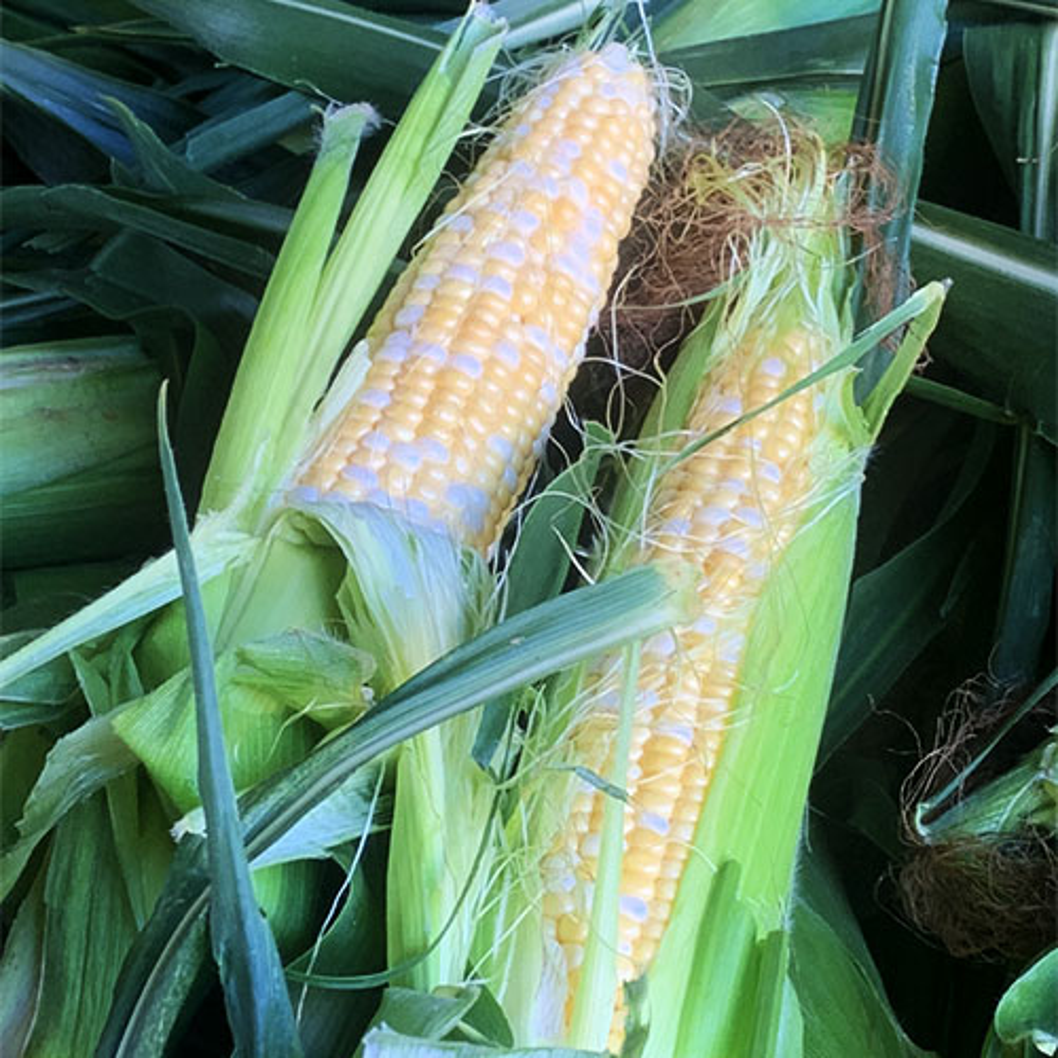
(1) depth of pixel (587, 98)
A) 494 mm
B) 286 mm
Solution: A
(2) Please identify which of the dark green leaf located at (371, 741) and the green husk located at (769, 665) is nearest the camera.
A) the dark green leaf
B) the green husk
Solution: A
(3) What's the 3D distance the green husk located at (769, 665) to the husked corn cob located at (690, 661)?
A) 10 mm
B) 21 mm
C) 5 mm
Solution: B
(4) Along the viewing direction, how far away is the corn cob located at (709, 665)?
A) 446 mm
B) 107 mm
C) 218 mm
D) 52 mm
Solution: A
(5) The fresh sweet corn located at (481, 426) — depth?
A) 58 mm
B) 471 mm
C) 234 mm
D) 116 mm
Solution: B
